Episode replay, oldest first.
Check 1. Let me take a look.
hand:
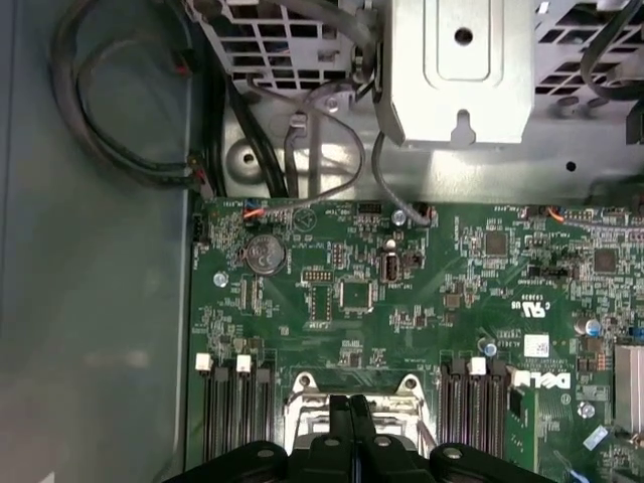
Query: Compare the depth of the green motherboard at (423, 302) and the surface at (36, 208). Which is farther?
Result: the green motherboard at (423, 302)
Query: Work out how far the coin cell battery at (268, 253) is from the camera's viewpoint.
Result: 20.8 cm
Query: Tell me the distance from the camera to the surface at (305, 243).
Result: 21.3 cm
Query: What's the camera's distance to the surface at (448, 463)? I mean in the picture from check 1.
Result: 9.9 cm
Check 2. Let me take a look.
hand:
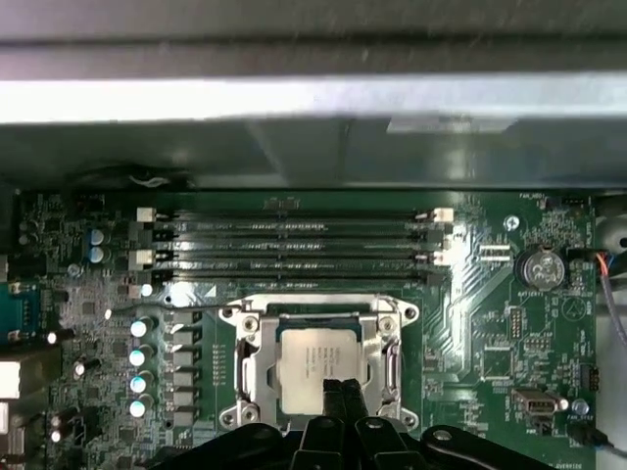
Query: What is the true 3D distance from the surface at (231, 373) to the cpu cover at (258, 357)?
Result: 2.4 cm
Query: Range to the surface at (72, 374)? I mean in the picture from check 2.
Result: 20.3 cm
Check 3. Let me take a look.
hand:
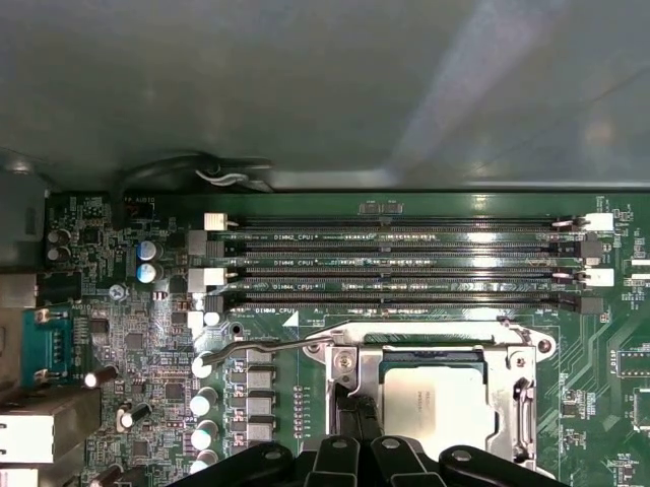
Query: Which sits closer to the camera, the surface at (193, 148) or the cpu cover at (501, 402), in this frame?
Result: the surface at (193, 148)
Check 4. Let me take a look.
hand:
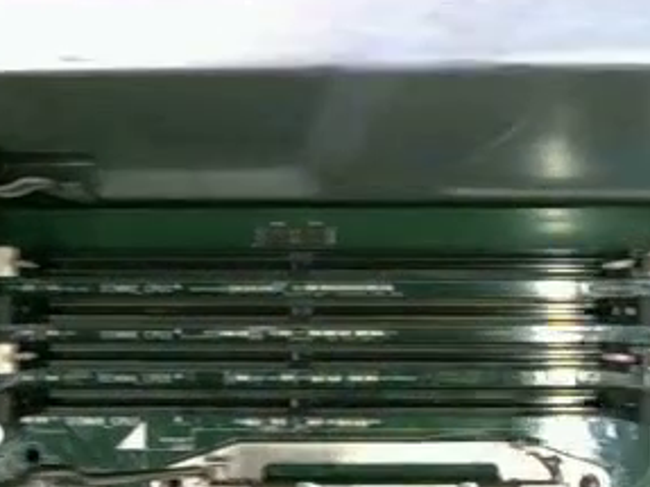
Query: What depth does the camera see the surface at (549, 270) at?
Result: 20.7 cm
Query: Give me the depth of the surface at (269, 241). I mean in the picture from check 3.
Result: 16.4 cm
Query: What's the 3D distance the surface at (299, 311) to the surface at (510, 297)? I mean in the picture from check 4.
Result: 4.7 cm
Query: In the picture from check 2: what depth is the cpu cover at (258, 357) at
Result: 18.8 cm
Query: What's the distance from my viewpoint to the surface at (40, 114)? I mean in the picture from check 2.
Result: 5.4 cm
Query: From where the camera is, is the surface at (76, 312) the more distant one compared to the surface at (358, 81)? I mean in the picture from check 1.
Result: no
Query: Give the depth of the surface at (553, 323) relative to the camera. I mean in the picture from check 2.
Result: 19.8 cm
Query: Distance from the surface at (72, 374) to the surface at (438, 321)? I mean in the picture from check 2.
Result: 19.4 cm
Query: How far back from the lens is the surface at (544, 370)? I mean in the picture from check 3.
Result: 16.3 cm
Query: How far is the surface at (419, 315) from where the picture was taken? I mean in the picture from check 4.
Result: 20.4 cm
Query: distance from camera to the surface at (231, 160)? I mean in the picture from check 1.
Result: 23.1 cm
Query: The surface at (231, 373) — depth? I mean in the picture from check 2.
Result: 20.1 cm
